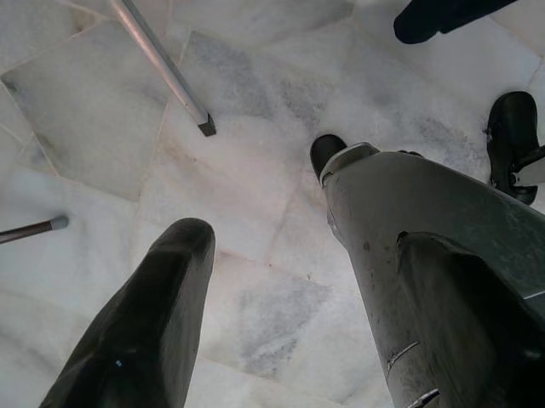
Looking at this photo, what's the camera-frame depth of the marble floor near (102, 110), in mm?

around 643 mm

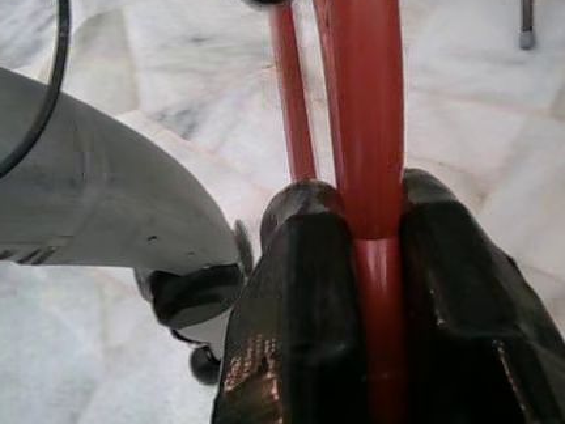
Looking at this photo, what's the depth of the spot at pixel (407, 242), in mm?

around 71 mm

